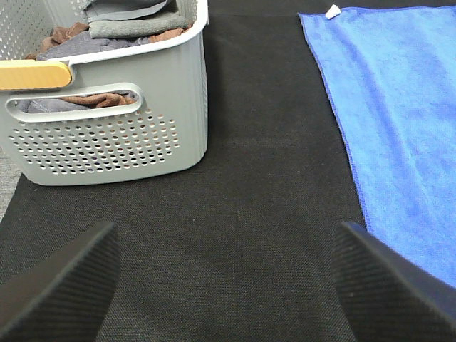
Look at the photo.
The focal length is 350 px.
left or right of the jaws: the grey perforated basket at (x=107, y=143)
left
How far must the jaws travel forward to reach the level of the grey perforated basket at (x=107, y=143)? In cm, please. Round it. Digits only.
26
